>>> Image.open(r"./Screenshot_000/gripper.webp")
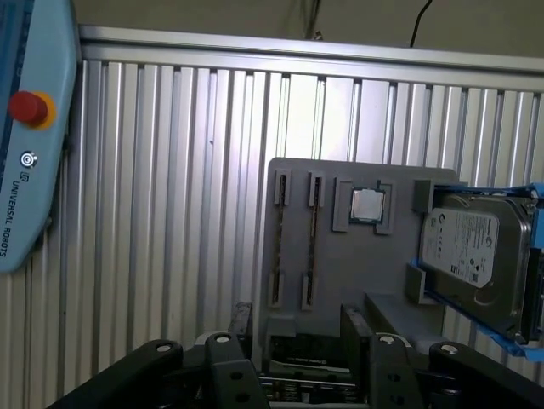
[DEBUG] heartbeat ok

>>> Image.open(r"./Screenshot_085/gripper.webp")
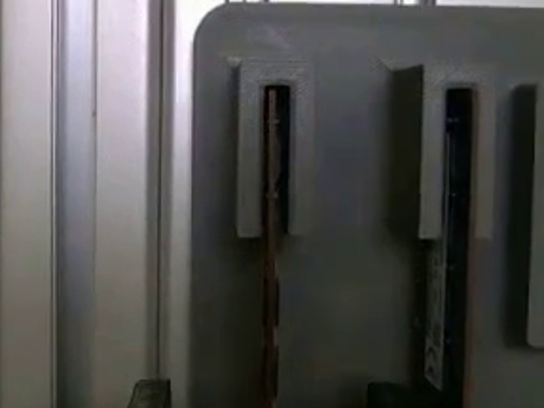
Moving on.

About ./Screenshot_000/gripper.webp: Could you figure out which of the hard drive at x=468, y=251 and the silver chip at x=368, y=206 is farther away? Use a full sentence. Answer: Of the hard drive at x=468, y=251 and the silver chip at x=368, y=206, the one sitting further away is the silver chip.
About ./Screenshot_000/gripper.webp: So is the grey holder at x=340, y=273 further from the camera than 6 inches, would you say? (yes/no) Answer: Yes
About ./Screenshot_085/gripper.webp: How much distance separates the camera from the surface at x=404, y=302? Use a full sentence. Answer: The distance from the camera to the surface at x=404, y=302 is 6.9 inches.
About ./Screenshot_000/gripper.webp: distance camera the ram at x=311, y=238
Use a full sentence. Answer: Seen from the camera, the ram at x=311, y=238 lies at a depth of 14.5 inches.
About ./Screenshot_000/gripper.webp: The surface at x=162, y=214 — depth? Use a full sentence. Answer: The surface at x=162, y=214 lies at roughly 14.8 inches from the camera.
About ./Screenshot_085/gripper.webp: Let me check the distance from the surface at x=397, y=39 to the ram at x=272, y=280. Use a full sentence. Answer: The actual distance between the surface at x=397, y=39 and the ram at x=272, y=280 is close to 2.4 inches.
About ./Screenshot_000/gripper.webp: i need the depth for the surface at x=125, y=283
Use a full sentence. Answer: The scene depth at the surface at x=125, y=283 is 14.9 inches.
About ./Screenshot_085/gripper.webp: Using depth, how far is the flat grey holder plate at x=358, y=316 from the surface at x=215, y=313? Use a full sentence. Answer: A string stretched from the flat grey holder plate at x=358, y=316 to the surface at x=215, y=313 would measure 1.3 inches.
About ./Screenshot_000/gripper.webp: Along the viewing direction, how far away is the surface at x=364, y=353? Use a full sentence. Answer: Relative to the camera, the surface at x=364, y=353 sits at a depth of 4.4 inches.
